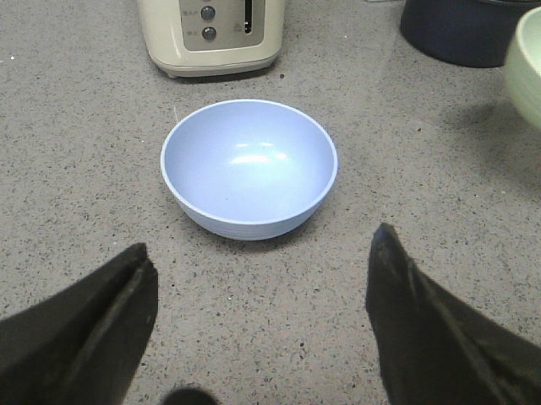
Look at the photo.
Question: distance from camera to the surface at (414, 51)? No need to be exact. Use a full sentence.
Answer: From the viewpoint of this photo, the surface at (414, 51) is 21 in away.

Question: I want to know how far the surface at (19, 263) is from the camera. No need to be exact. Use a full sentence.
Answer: The distance between the lens and the surface at (19, 263) is 12 in.

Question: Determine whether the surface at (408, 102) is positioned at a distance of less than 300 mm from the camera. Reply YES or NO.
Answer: NO

